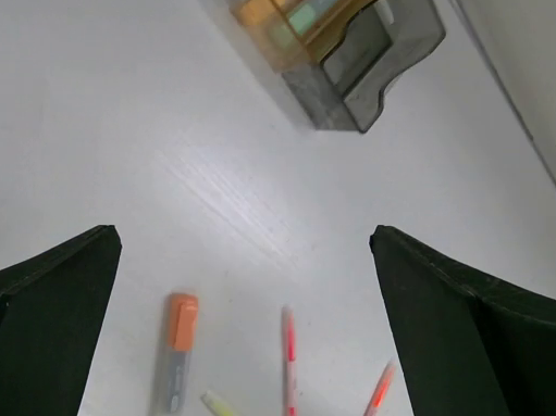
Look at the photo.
The forward distance from the fingertips along the tool axis to the yellow pen is 0.9 cm.
Measured from the fingertips, the green highlighter is 32.6 cm away.
Moving straight along its axis, the tool tip reaches the level of the orange-capped marker at (183, 312) after 6.2 cm.
In the photo, the orange-capped marker at (183, 312) is found to the left of the gripper.
Relative to the gripper, the yellow pen is on the left.
